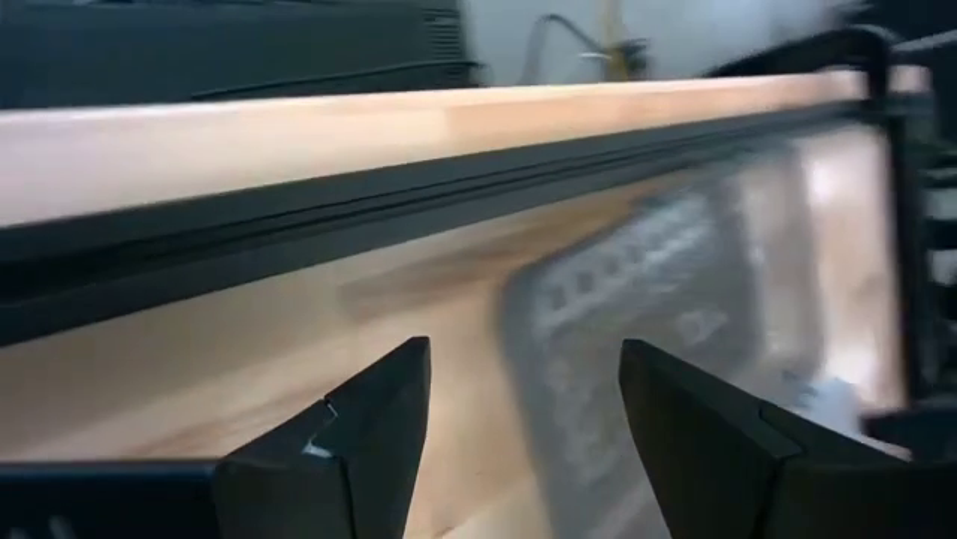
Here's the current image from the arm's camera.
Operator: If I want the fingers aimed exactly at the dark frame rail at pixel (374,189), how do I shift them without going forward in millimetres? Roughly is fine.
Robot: 42 mm to the left, 31 mm up.
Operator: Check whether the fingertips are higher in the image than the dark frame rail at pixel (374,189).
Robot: No.
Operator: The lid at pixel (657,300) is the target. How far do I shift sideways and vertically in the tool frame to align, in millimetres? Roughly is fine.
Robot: 73 mm to the right, 34 mm down.
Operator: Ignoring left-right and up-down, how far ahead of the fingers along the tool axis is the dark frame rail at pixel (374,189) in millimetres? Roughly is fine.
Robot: 47 mm.
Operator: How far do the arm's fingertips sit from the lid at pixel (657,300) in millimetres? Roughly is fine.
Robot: 142 mm.
